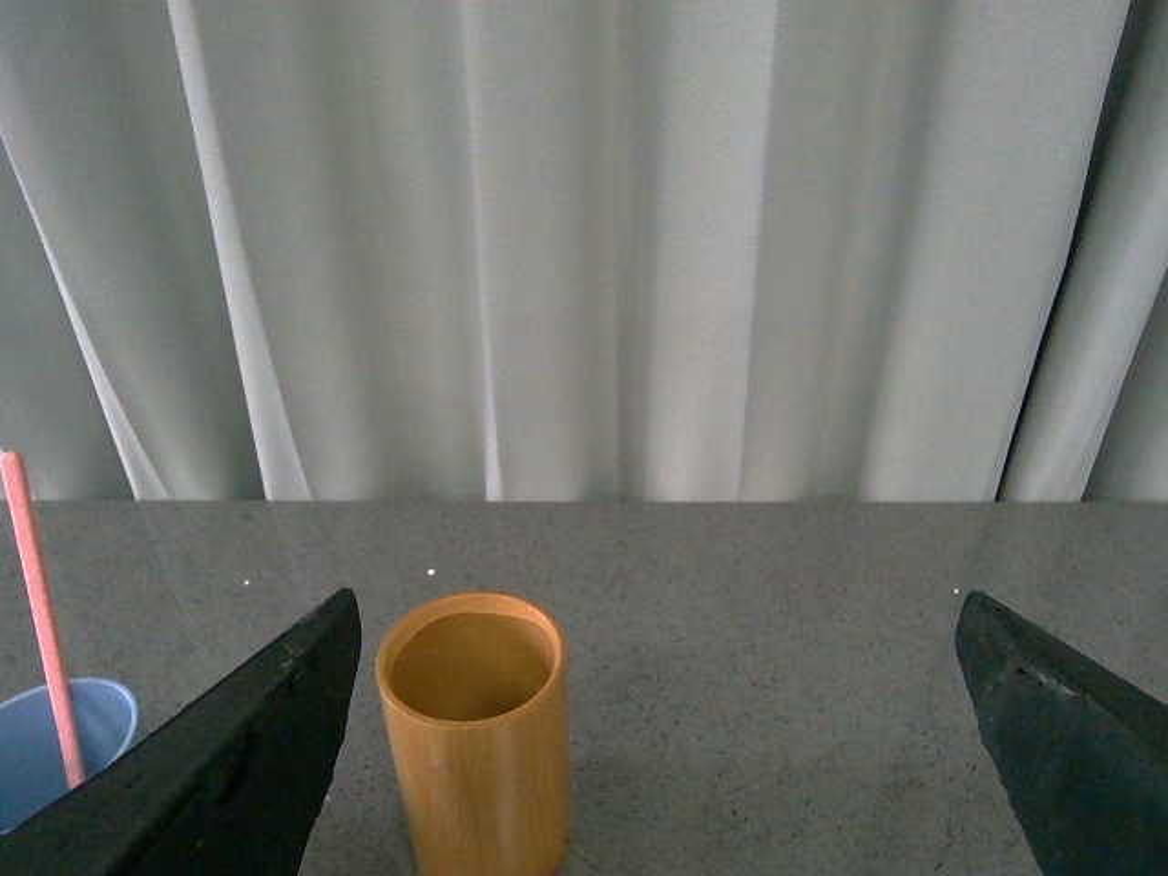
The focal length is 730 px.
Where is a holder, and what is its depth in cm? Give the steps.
Position in the image: (471, 732)
Edges: (389, 736), (566, 732)
Apparent span = sqrt((566 - 389)**2 + (736 - 732)**2) = 177 px
Actual span ~ 7.3 cm
Distance from the camera = focal length * actual span / apparent span = 730 * 7.3 / 177 = 30.1 cm
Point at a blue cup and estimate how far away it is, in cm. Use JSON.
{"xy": [50, 741], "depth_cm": 33.0}
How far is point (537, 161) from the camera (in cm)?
49.5
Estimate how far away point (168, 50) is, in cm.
50.3
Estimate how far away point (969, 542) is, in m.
0.58
